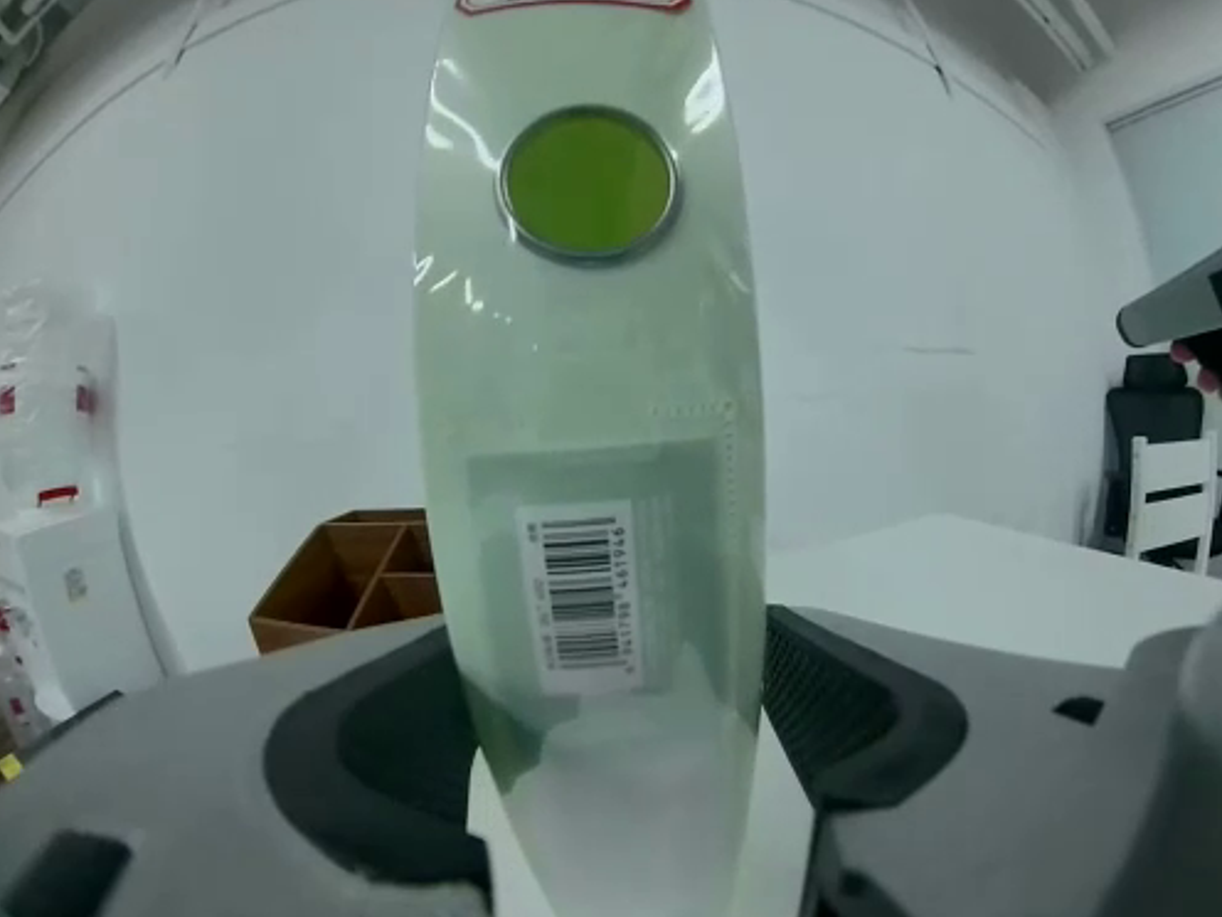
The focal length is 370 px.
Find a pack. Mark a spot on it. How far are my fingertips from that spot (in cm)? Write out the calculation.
Where the fingertips would meet: pixel (656, 602), depth ≈ 11.0 cm
Pack: pixel (597, 420), depth ≈ 6.2 cm
Forward = object depth - fingertip depth = 6.2 - 11.0 = -4.8 cm
Right of the fingertips ≈ -1.4 cm
Down from the fingertips ≈ -5.5 cm
Total distance = sqrt(forward^2 + right^2 + down^2) = sqrt((-4.8)^2 + (-1.4)^2 + (-5.5)^2) = 7.4 cm
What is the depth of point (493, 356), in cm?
6.1
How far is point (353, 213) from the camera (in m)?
0.512
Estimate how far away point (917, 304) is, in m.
0.730
